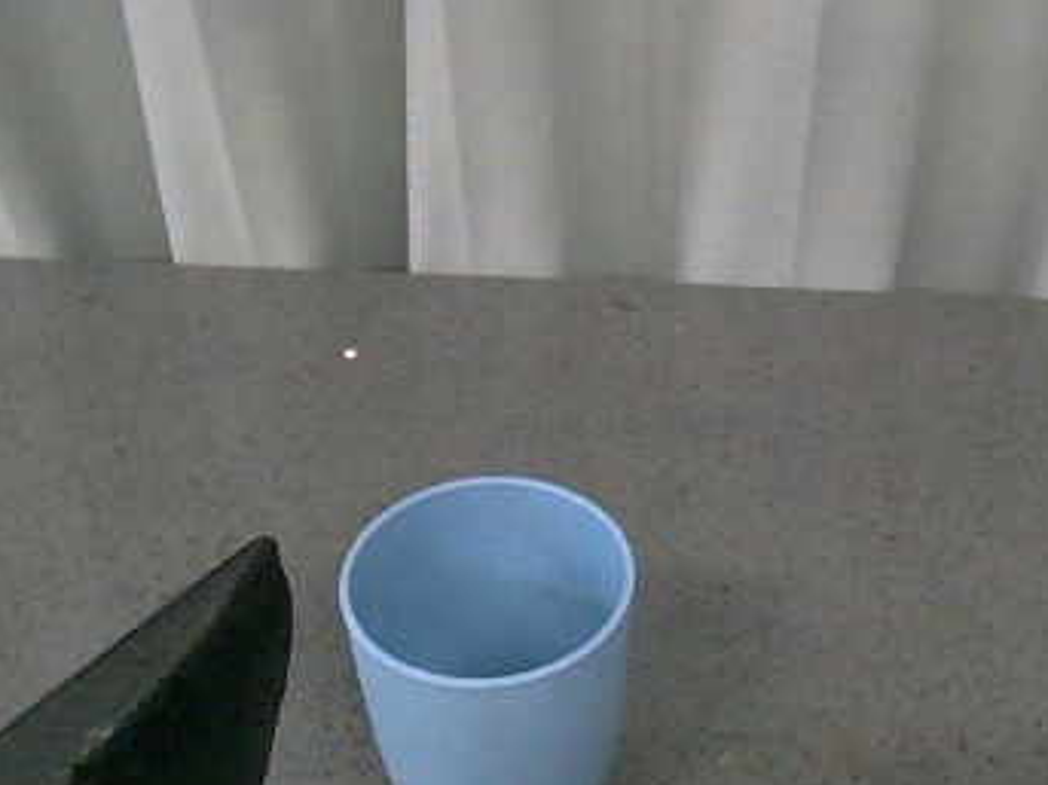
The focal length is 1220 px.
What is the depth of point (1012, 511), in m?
0.520
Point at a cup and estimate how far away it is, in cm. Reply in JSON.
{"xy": [487, 587], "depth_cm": 38.6}
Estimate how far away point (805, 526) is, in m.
0.509
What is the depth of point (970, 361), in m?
0.620
